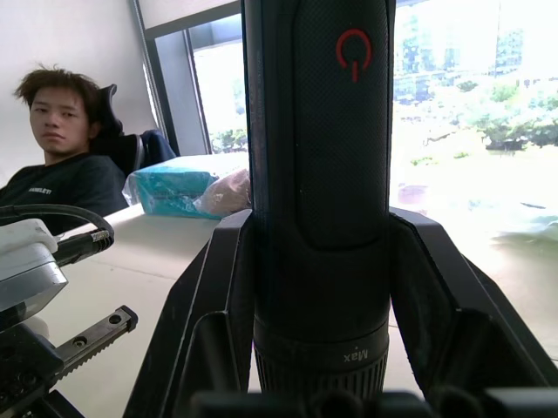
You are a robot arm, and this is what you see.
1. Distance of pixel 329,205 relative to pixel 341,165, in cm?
0.9cm
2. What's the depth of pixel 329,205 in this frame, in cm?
7.6cm
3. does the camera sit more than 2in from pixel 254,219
yes
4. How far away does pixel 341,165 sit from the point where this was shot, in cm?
7.4cm
